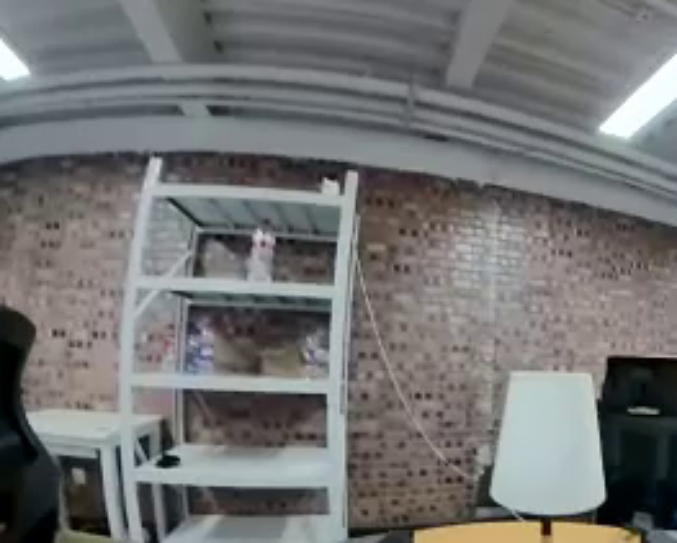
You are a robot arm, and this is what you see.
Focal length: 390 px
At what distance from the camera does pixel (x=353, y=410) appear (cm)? 231.3 centimetres
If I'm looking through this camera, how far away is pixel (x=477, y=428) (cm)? 224.6 centimetres
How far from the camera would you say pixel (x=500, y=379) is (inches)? 90.6 inches
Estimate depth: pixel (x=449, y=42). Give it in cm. 219.9 centimetres
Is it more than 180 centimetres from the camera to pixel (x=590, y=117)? yes
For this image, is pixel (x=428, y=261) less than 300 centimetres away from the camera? yes
